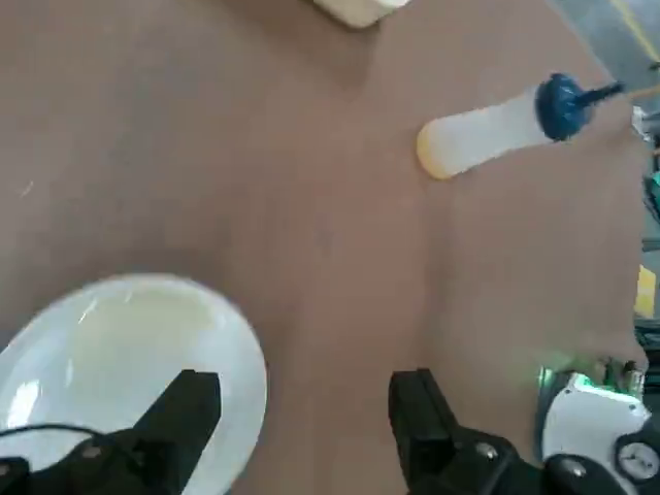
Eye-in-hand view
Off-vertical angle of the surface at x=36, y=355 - 73°
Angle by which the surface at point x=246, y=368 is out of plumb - 63°
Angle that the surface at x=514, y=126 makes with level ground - 83°
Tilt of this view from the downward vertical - 33°
